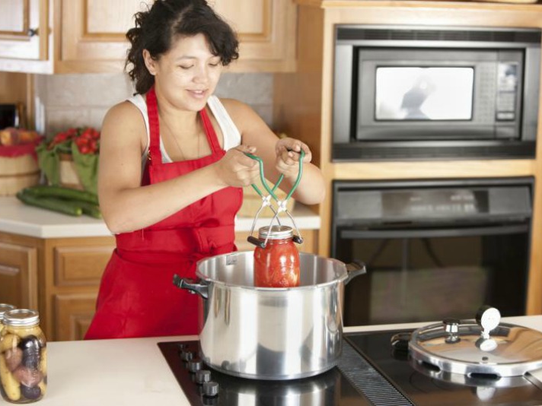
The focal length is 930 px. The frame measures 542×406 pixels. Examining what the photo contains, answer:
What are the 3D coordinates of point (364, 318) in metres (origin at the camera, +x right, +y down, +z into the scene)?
(0.32, 0.40, 3.19)

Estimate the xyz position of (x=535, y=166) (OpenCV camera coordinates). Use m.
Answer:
(0.93, -0.13, 3.25)

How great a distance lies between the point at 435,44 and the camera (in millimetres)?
3068

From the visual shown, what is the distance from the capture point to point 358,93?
3032 millimetres

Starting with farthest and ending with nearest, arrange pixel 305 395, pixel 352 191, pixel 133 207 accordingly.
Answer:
pixel 352 191 > pixel 133 207 > pixel 305 395

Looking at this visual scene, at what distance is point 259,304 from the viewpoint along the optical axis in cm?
156

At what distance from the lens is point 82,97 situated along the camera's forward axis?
3.53 m

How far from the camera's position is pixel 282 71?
3.28 m

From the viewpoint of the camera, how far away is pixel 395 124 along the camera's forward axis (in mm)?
3091

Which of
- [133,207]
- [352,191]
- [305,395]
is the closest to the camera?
[305,395]

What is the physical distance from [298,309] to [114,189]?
0.60m

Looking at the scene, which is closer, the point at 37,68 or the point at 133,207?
the point at 133,207

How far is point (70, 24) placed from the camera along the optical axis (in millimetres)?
3104

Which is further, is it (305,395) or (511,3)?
(511,3)

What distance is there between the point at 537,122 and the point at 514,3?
16.5 inches

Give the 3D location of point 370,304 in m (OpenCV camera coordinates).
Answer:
(0.34, 0.35, 3.17)

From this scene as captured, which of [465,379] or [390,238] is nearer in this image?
[465,379]

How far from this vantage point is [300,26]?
10.6 ft

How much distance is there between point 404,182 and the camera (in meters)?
3.11

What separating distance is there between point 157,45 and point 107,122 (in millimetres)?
213

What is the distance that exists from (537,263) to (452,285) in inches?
13.2

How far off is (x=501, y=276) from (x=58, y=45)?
1.74 meters

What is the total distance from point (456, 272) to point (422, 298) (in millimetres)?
156
